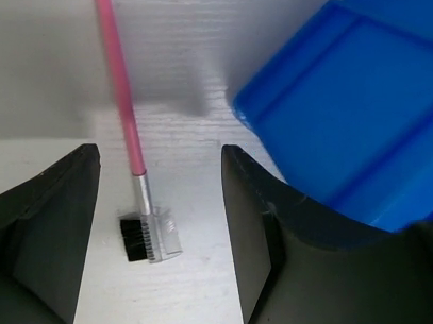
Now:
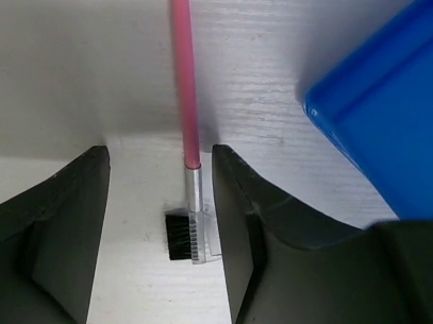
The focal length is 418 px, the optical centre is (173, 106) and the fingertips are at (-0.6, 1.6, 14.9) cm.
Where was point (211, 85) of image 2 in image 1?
[147, 97]
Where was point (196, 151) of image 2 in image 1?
[140, 158]
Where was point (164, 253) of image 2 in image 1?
[122, 255]
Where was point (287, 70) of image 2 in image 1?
[216, 79]
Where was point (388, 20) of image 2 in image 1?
[299, 29]
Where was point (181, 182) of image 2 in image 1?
[130, 188]
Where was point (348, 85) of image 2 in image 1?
[267, 89]
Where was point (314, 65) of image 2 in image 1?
[239, 72]
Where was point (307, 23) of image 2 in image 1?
[229, 36]
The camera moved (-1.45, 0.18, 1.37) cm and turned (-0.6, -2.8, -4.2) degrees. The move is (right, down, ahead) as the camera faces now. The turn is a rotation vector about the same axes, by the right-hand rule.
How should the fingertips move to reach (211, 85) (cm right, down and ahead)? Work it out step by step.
Same point in image 1: (147, 97)
Lens distortion: small
Without the rotation = (147, 97) rotated by (0.6, 2.8, 4.2) degrees = (168, 92)
Disparity in x = 168 - 211 = -43 px
Pixels from centre = 168 - 173 = -5 px
Depth = (focal length × move right - pixels from centre × move ahead) / disparity = (418 × (-1.45) - (-5) × 1.37) / (-43) = (-606.1 - (-6.85)) / (-43) = -599.25 / (-43) = 13.9 cm
Right of the camera = (x - centre x) × depth / focal length = (211 - 173) × 13.9 / 418 = 1.3 cm
Down from the camera = (y - centre y) × depth / focal length = (85 - 106) × 13.9 / 418 = -0.7 cm
From the fingertips = (right, down, depth) - fingertips = (1.3, -0.7, 13.9) - (-0.6, 1.6, 14.9) = (1.9, -2.3, -1.0) cm
Between the fingers? no
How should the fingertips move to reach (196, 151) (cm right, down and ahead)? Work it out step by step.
Same point in image 1: (140, 158)
Lens distortion: small
Without the rotation = (140, 158) rotated by (0.6, 2.8, 4.2) degrees = (157, 152)
Disparity in x = 157 - 196 = -39 px
Pixels from centre = 157 - 173 = -16 px
Depth = (focal length × move right - pixels from centre × move ahead) / disparity = (418 × (-1.45) - (-16) × 1.37) / (-39) = (-606.1 - (-21.92)) / (-39) = -584.18 / (-39) = 15.0 cm
Right of the camera = (x - centre x) × depth / focal length = (196 - 173) × 15.0 / 418 = 0.8 cm
Down from the camera = (y - centre y) × depth / focal length = (151 - 106) × 15.0 / 418 = 1.6 cm
From the fingertips = (right, down, depth) - fingertips = (0.8, 1.6, 15.0) - (-0.6, 1.6, 14.9) = (1.4, 0.0, 0.1) cm
Between the fingers? yes
